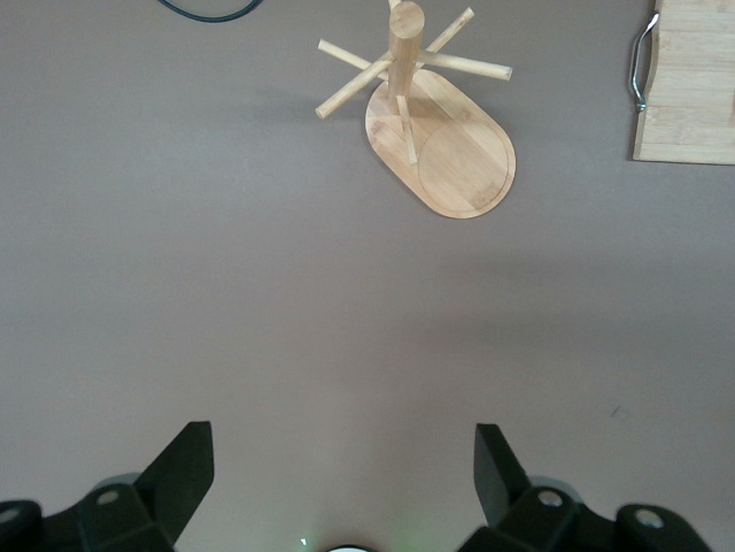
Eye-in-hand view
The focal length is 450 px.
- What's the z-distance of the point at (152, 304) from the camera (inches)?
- About 25.2 in.
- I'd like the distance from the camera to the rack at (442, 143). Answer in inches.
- About 23.0 in.
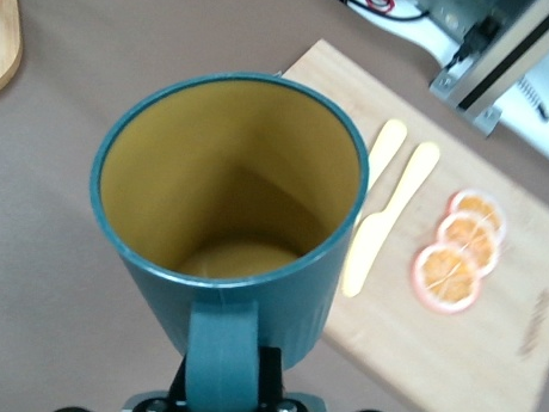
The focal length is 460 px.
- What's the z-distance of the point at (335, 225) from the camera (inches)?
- About 6.9 in.
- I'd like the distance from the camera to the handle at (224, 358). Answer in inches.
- About 4.6 in.
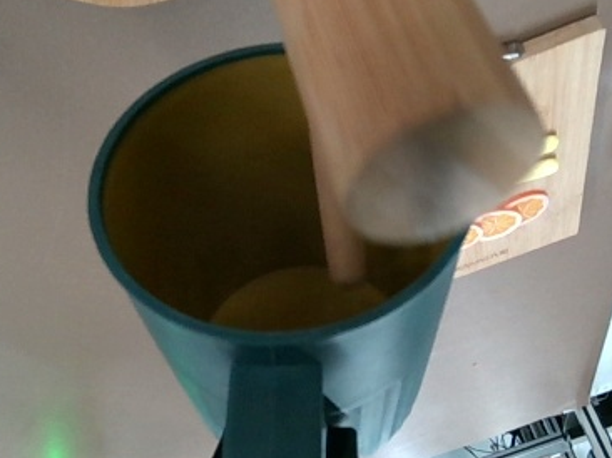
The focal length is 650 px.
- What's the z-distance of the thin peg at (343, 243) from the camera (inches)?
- About 7.2 in.
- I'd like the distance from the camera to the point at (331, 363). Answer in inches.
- About 5.1 in.
